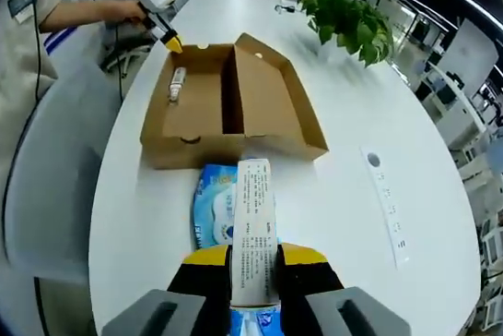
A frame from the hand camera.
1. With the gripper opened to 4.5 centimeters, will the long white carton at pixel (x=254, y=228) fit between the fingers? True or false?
true
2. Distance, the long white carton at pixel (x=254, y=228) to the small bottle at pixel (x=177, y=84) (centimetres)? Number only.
39.1
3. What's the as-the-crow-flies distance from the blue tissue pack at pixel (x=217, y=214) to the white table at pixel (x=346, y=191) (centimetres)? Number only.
25.0
